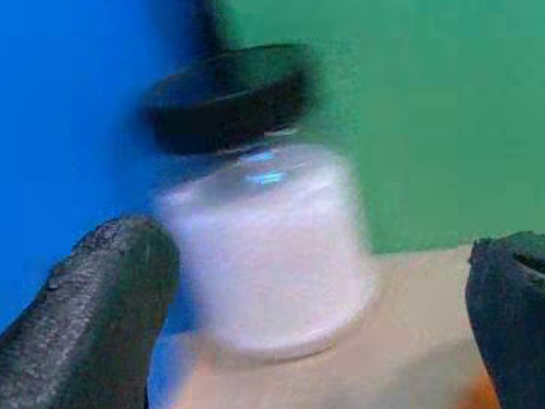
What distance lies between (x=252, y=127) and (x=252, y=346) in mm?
140

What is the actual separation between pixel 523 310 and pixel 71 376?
5.7 centimetres

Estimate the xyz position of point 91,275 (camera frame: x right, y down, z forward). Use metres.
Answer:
(-0.023, 0.009, 0.077)

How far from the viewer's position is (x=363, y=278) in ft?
1.180

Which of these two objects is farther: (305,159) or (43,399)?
(305,159)

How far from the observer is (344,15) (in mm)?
347

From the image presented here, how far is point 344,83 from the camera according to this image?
0.368 m

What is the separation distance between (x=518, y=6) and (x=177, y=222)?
0.712 ft

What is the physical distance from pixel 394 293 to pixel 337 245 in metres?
0.074

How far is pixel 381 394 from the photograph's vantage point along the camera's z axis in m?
0.321

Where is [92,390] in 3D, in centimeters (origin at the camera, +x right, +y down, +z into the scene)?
(-2.0, 2.1, 6.8)

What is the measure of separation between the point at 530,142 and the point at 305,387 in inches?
7.62

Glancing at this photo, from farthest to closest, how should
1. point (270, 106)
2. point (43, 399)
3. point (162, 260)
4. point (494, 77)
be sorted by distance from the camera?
point (494, 77) → point (270, 106) → point (162, 260) → point (43, 399)

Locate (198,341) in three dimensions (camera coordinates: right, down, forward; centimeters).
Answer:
(-4.7, 8.7, 39.0)

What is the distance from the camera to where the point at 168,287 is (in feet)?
0.323

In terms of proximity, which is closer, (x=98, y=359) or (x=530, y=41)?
(x=98, y=359)

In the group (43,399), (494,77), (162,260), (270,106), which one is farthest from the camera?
(494,77)

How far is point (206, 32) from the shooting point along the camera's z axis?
1.324ft

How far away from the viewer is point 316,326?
0.352 m

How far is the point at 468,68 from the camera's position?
0.348 metres

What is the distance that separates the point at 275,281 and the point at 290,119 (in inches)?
3.52

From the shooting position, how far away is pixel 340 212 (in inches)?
13.20

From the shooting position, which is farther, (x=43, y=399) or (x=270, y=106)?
(x=270, y=106)
